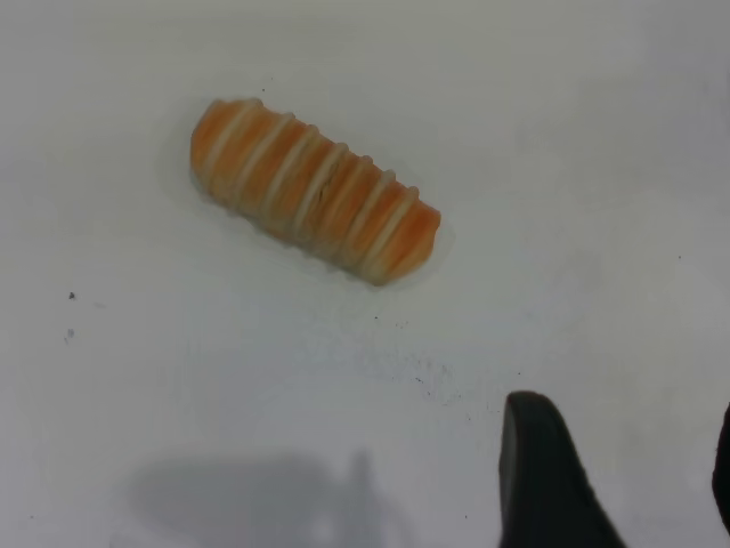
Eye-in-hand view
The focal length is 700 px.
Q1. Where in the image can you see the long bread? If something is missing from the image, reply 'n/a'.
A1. x=314, y=190

